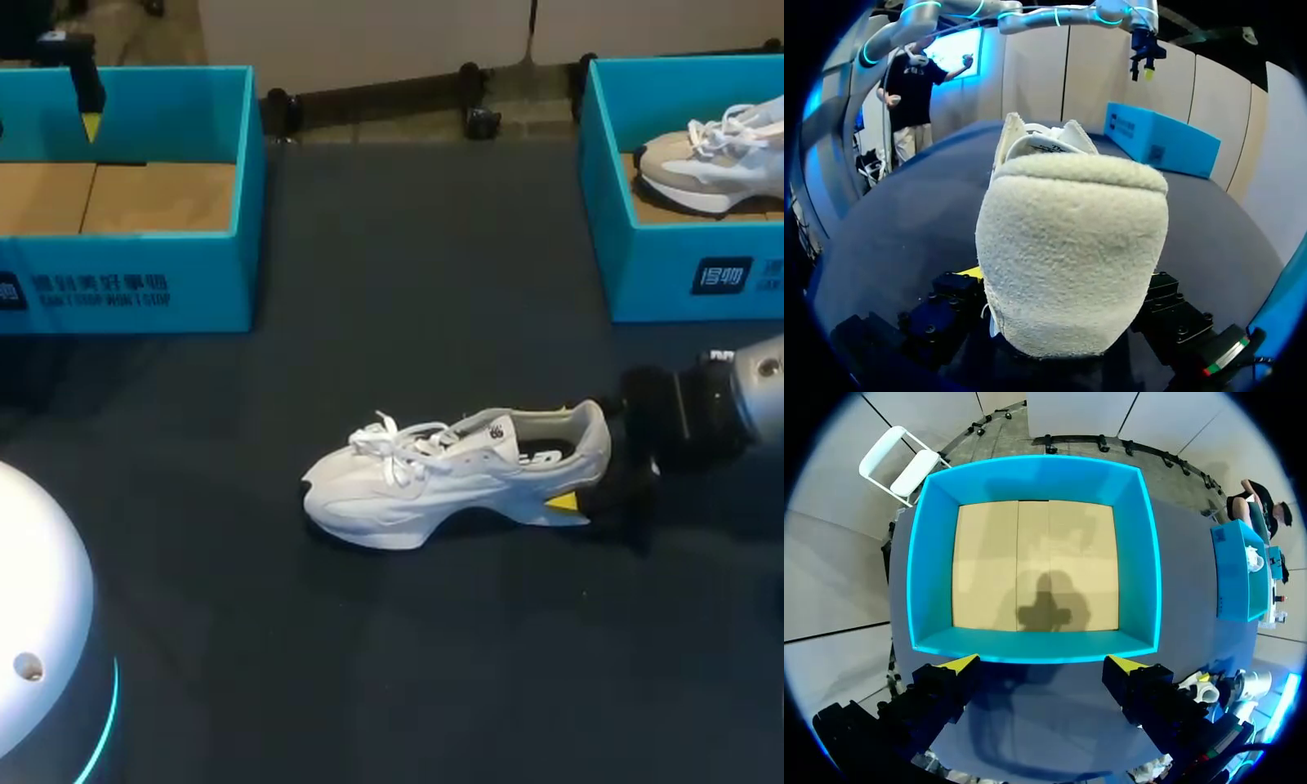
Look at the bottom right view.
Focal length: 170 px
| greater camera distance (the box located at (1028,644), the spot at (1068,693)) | The spot at (1068,693) |
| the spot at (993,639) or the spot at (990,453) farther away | The spot at (990,453) |
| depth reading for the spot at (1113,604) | 34.0 centimetres |
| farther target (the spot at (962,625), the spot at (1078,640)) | The spot at (962,625) |
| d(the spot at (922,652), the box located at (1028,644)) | 30.8 centimetres |
